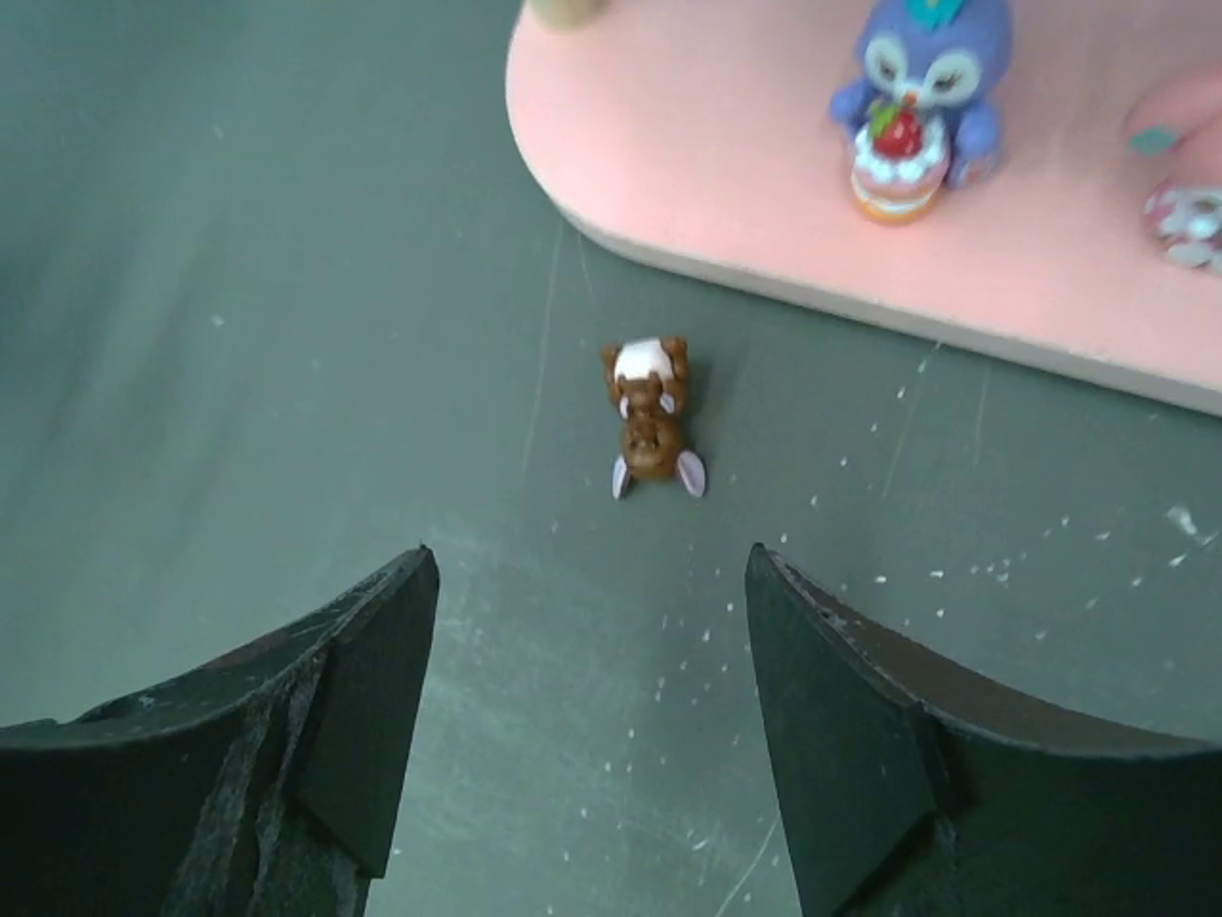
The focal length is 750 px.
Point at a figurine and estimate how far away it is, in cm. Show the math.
Pixel: (646, 371)
Opposite edges: (647, 338), (659, 479)
Size in pixels = √((659 − 647)² + (479 − 338)²) = 142 px
True size ≈ 4.5 cm
Distance from the camera = focal length × true size / size in pixels = 750 × 4.5 / 142 = 23.8 cm
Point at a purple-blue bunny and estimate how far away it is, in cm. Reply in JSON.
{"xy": [936, 56], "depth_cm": 17.8}
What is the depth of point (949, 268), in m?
0.212
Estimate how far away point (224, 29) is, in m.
0.389
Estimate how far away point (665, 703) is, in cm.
23.4
